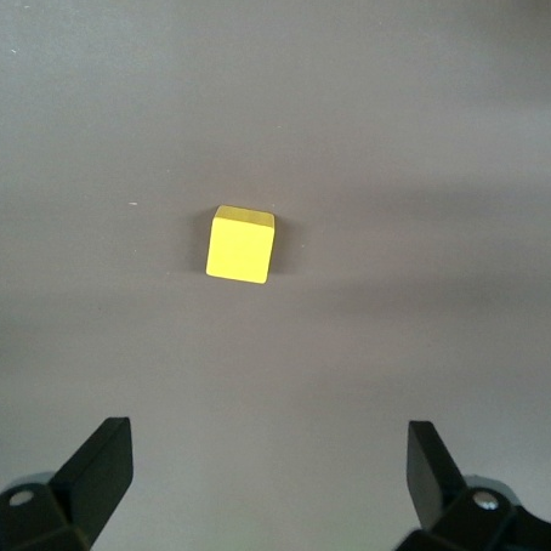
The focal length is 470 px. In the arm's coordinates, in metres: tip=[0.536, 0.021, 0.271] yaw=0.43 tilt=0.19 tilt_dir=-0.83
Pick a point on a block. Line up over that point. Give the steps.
Block: at (242, 244)
Where the gripper would land: (271, 253)
Error right in the image ≈ -0.024 m
Error up in the image ≈ 0.009 m
Image right, in the arm's axes = (cos(yaw), sin(yaw)) = (cos(0.43), sin(0.43)) = (0.909, 0.417)
Image up, in the arm's axes = (-sin(yaw), cos(yaw)) = (-0.417, 0.909)
Move = error right * image right + error up * image up = -0.024 * (0.909, 0.417) + 0.009 * (-0.417, 0.909) = (-0.026, -0.002) m
Goal = tip + move = (0.536, 0.021) + (-0.026, -0.002) = (0.510, 0.019) m
Distance to move = sqrt((-0.026)^2 + (-0.002)^2) = 0.026 m
Lined up already (within 0.02 m)? 0.026 >= 0.02, so no
